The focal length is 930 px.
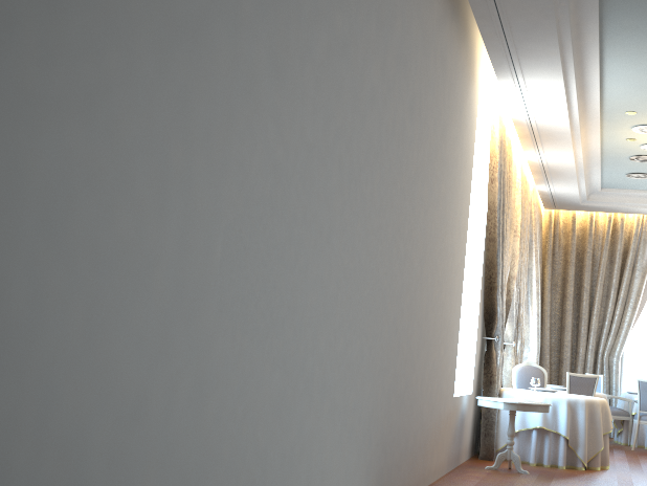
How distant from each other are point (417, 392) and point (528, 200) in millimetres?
7514

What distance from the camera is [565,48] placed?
8521 mm

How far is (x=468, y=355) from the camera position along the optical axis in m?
10.8

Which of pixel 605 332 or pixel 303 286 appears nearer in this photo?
pixel 303 286

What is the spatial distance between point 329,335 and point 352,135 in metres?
1.14

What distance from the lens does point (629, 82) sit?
992cm

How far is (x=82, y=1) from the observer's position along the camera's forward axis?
8.67 feet

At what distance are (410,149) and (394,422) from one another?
2.02m

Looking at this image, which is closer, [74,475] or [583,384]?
[74,475]

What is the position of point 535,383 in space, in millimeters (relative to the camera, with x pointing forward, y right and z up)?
(11607, 2687, -1786)

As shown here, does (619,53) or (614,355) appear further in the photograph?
(614,355)

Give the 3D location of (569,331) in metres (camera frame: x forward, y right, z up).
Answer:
(16.62, 4.46, -1.61)

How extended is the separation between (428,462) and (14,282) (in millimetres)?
6416

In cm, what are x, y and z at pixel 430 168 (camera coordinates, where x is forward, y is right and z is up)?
(755, 88, 61)

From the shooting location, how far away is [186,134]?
331 centimetres

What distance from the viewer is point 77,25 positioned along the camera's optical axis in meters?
2.63

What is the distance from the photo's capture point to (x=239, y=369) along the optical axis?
3.91m

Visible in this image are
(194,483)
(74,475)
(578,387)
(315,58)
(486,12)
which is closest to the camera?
(74,475)

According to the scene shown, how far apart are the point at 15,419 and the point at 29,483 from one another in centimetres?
20

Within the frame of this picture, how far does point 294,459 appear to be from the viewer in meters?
4.68

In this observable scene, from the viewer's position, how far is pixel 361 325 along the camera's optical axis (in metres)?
5.76

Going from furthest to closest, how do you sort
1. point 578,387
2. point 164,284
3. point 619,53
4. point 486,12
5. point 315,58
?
point 578,387, point 619,53, point 486,12, point 315,58, point 164,284

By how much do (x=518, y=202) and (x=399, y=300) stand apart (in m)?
6.79
